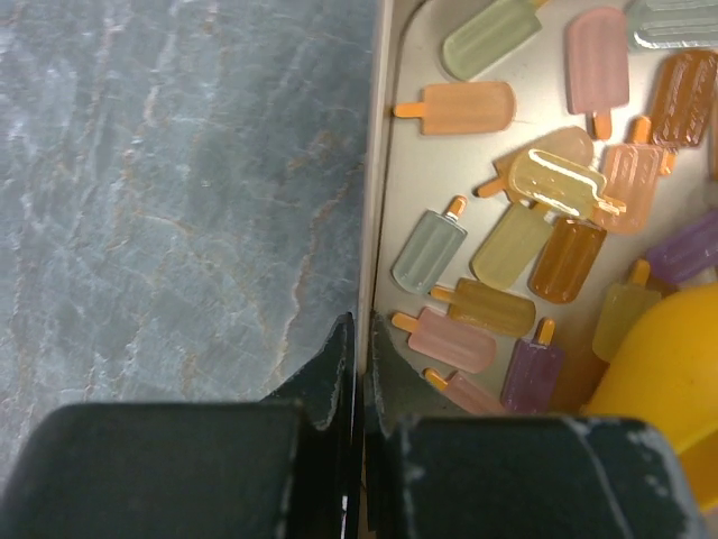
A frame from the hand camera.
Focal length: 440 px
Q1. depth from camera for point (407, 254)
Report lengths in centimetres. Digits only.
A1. 15.5

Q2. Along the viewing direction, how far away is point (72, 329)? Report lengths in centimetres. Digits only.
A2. 19.1

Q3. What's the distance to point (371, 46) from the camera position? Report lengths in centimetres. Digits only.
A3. 14.2

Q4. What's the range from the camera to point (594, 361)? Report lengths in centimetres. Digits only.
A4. 15.0

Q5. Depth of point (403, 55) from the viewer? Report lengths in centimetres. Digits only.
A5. 13.8

